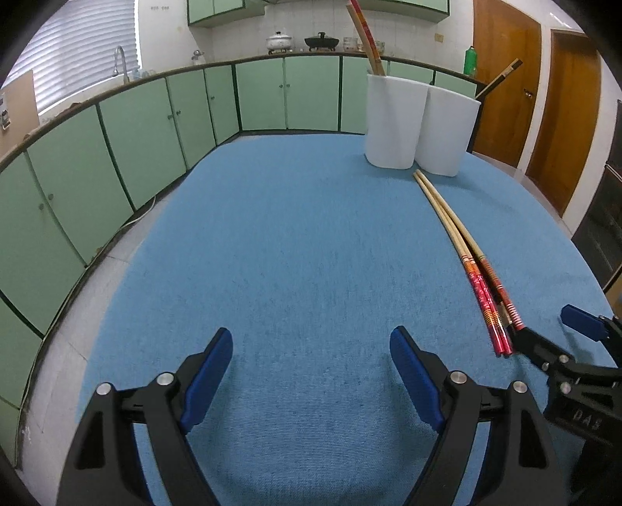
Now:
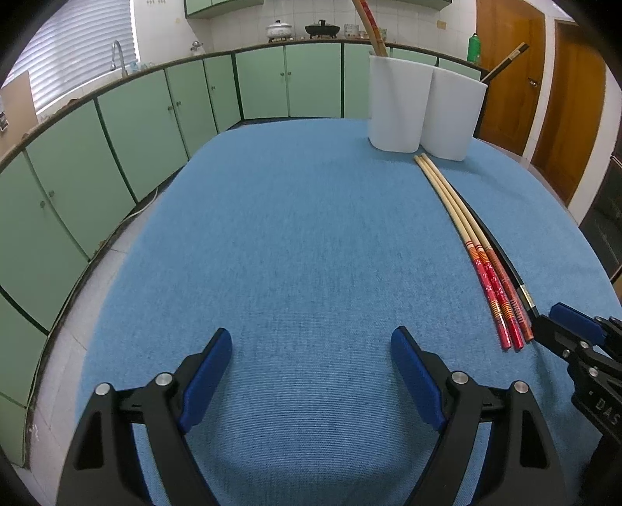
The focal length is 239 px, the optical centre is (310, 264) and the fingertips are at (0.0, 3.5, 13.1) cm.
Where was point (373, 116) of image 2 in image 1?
[369, 132]
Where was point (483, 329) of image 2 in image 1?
[471, 337]
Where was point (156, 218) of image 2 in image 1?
[159, 229]
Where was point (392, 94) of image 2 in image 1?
[387, 113]
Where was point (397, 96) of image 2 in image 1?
[392, 115]
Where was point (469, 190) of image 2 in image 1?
[461, 205]
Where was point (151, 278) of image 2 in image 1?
[154, 288]
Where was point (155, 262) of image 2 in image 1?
[159, 272]
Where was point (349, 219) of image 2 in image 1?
[345, 234]
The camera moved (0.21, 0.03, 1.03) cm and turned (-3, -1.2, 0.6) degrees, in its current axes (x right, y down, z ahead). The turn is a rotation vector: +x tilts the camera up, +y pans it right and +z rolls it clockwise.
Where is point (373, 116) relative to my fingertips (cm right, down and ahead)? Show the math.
In image 1: (369, 132)
Lens distortion: too large to triangulate
Depth by eye ≈ 24.1 cm
Right of the camera ≈ 7.5 cm
Down from the camera ≈ -18.0 cm
Offset = (right, down, depth) − fingertips = (7.5, -18.0, 24.1) − (0.0, 3.5, 13.1) = (7.5, -21.5, 11.0) cm
Between the fingers? no
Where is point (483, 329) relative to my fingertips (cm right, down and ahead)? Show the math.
In image 1: (471, 337)
Lens distortion: too large to triangulate
Depth by eye ≈ 11.6 cm
Right of the camera ≈ 10.7 cm
Down from the camera ≈ 4.0 cm
Offset = (right, down, depth) − fingertips = (10.7, 4.0, 11.6) − (0.0, 3.5, 13.1) = (10.7, 0.5, -1.5) cm
Between the fingers? no
